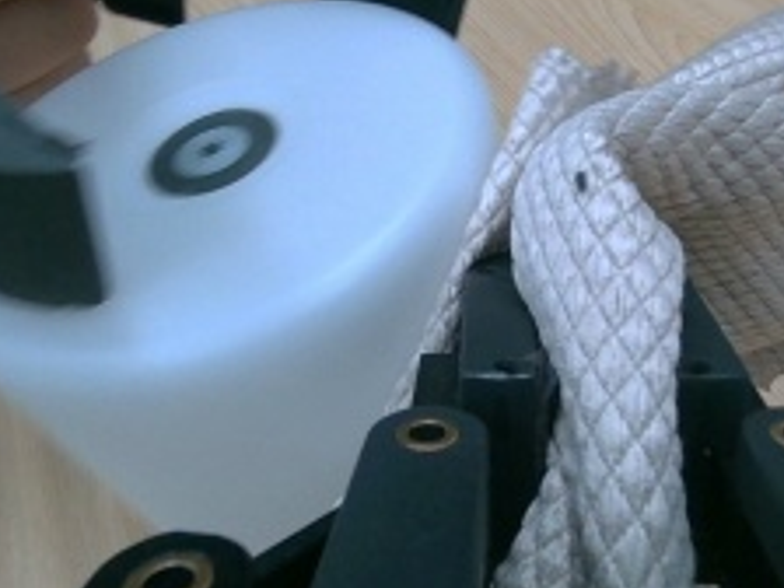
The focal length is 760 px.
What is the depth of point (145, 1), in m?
0.160
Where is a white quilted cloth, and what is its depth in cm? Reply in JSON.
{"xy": [722, 180], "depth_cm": 9.6}
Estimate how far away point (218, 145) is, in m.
0.108
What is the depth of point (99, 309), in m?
0.090
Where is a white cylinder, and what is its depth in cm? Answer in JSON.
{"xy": [208, 383], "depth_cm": 8.6}
